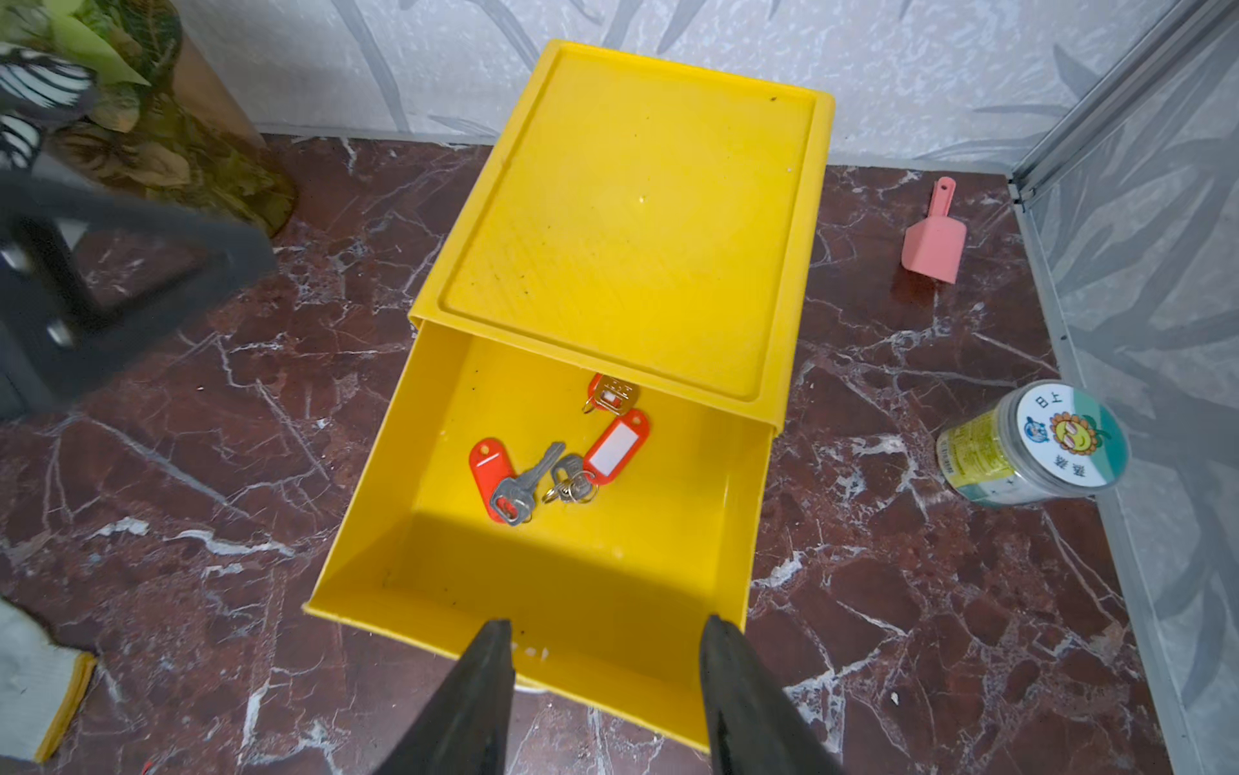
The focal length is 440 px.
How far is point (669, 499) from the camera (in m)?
0.25
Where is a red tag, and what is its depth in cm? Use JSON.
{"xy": [617, 445], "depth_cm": 26.0}
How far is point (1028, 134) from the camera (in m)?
0.52
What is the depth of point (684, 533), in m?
0.25
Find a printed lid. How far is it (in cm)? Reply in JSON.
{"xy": [1073, 437], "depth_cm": 32.8}
